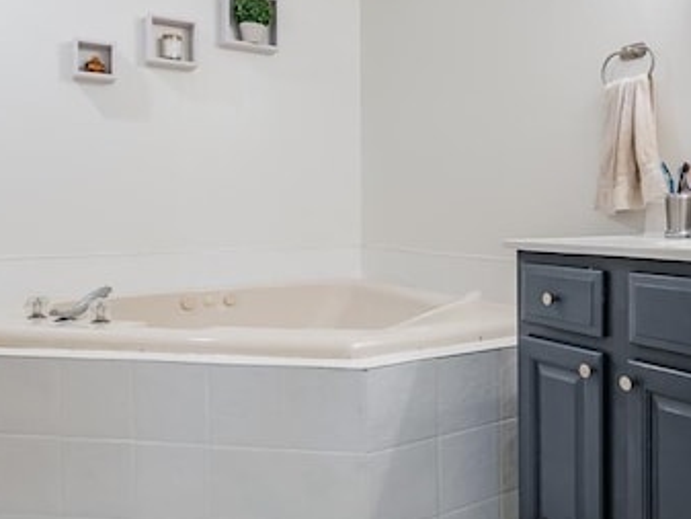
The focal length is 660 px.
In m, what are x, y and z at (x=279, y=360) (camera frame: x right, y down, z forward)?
(-0.16, 0.25, 1.76)

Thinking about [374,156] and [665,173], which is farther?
[374,156]

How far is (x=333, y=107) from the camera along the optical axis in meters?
3.36

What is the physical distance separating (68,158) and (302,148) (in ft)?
3.28

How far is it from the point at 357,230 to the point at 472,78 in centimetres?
117

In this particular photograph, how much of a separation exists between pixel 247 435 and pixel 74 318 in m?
0.79

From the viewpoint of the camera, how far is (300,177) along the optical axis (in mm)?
3323

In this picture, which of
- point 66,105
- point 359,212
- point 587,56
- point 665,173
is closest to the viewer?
point 665,173

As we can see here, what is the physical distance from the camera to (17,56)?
2.80 meters

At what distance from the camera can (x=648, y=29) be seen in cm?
173

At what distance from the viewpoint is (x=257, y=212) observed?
10.6 ft

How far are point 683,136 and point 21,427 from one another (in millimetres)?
1959

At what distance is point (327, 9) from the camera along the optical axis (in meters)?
3.31

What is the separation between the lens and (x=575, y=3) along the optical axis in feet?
6.50

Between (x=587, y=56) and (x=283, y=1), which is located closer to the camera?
(x=587, y=56)

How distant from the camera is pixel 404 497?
1727mm

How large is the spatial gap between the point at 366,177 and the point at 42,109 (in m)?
1.42

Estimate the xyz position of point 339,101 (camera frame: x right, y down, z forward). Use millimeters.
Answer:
(-22, -812, 3375)

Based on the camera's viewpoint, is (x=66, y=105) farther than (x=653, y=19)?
Yes

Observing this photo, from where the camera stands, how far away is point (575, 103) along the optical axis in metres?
2.01

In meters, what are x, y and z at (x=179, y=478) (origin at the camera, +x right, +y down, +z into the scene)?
(-0.41, 0.56, 1.84)

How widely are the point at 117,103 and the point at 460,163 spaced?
4.84ft

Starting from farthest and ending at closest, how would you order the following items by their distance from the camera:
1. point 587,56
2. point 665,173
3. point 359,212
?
point 359,212
point 587,56
point 665,173
